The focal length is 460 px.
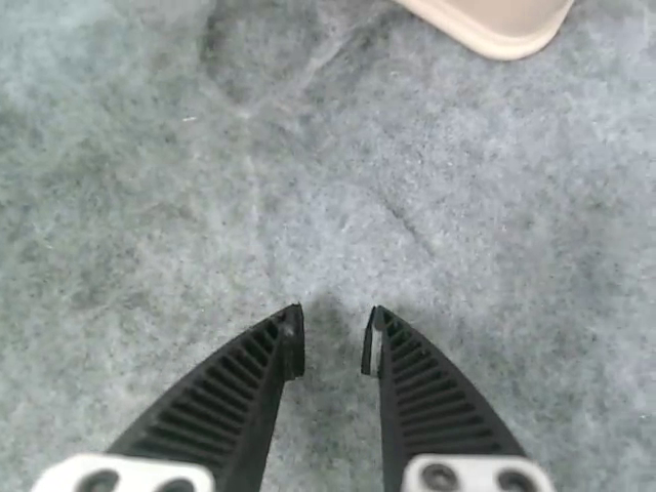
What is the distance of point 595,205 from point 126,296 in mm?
138

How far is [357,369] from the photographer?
5.09 inches

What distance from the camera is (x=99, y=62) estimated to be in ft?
0.432

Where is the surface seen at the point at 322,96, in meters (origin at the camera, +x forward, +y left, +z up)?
(0.136, 0.005, 0.044)

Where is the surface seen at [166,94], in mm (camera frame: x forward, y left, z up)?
(132, 49, 43)

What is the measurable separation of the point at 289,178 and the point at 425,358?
62 mm

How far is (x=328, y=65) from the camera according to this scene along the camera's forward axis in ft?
0.447

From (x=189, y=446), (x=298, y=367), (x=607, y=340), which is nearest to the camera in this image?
(x=189, y=446)

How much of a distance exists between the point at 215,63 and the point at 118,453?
10.4 cm

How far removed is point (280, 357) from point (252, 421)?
0.022 metres

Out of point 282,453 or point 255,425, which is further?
point 282,453

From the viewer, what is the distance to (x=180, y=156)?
130mm

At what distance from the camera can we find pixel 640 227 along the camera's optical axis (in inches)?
5.54

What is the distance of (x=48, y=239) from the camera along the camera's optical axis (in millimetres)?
126

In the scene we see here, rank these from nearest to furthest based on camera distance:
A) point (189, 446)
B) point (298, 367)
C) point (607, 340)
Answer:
1. point (189, 446)
2. point (298, 367)
3. point (607, 340)

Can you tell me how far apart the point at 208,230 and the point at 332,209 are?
35 millimetres

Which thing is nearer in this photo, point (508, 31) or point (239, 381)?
point (239, 381)

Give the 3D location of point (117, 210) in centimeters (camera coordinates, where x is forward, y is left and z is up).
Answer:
(12.8, 6.1, 1.0)

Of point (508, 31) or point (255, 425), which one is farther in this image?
point (508, 31)

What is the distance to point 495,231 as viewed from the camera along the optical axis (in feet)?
0.450

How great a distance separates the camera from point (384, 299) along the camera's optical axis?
132 millimetres

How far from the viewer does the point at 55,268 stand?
125 millimetres

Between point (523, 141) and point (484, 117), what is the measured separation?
1.4cm
